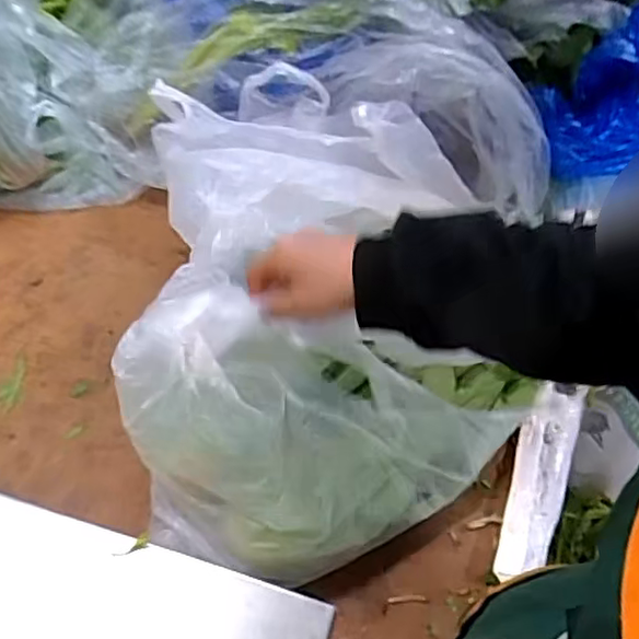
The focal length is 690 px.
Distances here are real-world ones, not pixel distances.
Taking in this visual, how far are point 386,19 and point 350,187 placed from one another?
0.247m

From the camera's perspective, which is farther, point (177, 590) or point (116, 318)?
point (116, 318)

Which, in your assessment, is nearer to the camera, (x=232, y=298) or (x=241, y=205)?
(x=232, y=298)

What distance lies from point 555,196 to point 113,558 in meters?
0.588

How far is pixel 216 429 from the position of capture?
52.4cm

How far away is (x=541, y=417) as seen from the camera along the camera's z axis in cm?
72.1

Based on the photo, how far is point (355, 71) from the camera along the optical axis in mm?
830

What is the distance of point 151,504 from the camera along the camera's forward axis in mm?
626

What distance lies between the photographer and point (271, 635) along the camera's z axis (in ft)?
1.533

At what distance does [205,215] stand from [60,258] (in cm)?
26.9

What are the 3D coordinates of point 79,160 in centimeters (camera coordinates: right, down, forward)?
(-31.7, -21.0, 89.6)

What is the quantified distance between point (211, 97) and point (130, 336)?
409 mm

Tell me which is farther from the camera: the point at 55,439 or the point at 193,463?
the point at 55,439

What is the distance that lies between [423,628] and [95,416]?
1.206 ft

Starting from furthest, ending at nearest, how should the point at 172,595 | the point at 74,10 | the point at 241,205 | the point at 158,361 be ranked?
the point at 74,10 → the point at 241,205 → the point at 158,361 → the point at 172,595

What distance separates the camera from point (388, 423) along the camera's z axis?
623mm

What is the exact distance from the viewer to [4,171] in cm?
85.5

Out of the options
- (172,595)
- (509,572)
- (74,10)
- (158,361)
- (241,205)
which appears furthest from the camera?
(74,10)

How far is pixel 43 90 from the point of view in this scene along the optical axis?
86.2 cm

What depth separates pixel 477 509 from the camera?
0.662m

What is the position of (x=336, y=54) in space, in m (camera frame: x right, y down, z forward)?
(0.021, -0.331, 0.846)

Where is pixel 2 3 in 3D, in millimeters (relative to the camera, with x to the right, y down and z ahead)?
(-389, -388, 828)

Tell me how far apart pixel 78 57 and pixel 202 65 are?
0.568ft
